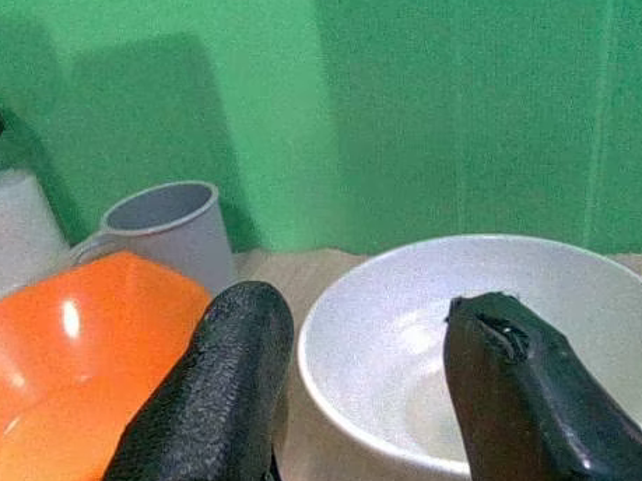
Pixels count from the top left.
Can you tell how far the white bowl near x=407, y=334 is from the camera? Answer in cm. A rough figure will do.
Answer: 31 centimetres
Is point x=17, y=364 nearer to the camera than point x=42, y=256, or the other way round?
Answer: Point x=17, y=364
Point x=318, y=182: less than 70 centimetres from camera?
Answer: Yes
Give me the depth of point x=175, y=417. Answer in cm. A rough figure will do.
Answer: 6 centimetres
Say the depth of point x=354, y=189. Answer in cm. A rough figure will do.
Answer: 41 centimetres
